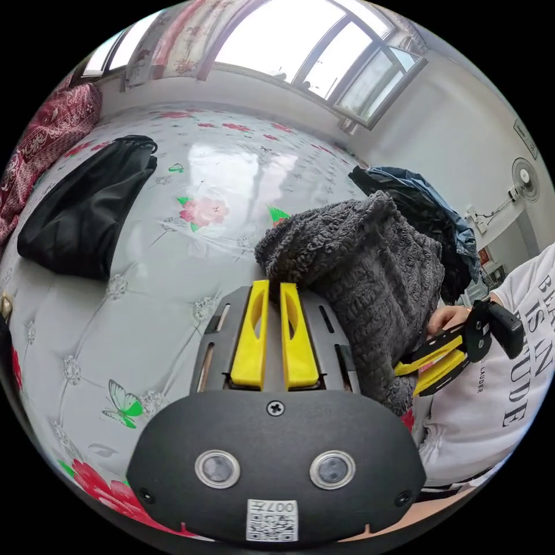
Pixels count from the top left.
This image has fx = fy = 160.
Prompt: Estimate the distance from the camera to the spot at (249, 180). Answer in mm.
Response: 323

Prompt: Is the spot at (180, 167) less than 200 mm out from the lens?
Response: nope

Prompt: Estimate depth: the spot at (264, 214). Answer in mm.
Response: 276

